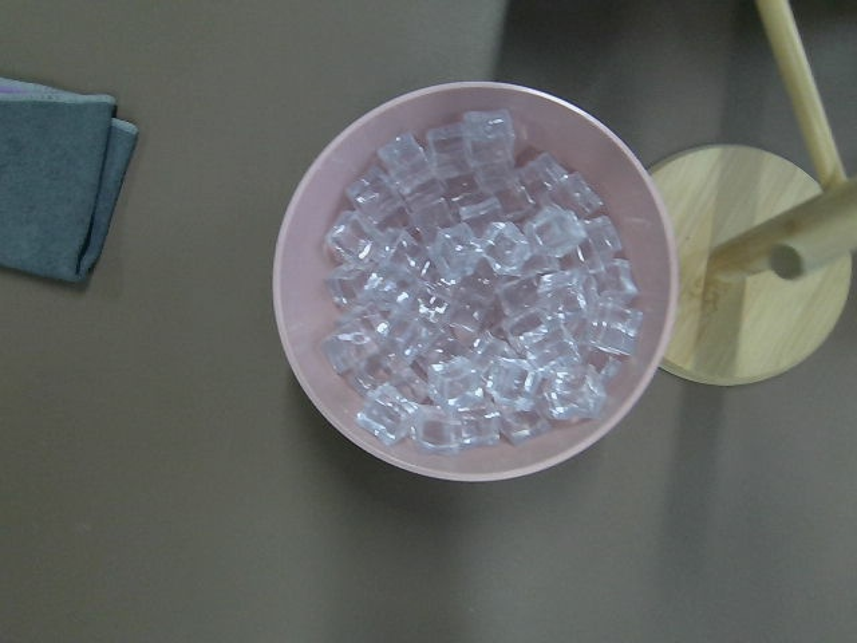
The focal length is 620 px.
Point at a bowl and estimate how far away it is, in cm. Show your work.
Position in the image: (552, 126)
Edge pixels: (273, 281), (676, 281)
Span in the image = 676 - 273 = 403 px
True span: about 19.9 cm
Depth = focal length * true span / span in the image = 620 * 19.9 / 403 = 30.6 cm
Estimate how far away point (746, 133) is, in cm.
40.0
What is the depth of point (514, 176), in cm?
35.1
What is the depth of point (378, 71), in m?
0.42
